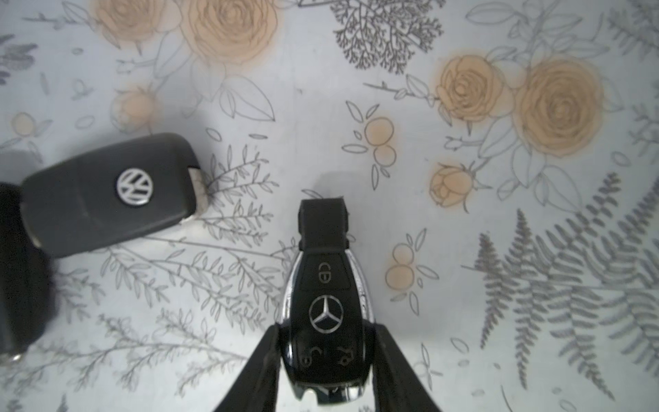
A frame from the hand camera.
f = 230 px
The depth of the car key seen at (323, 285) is 8.7cm.
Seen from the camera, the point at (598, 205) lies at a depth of 10.4cm.
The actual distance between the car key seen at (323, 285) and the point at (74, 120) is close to 12.3cm.
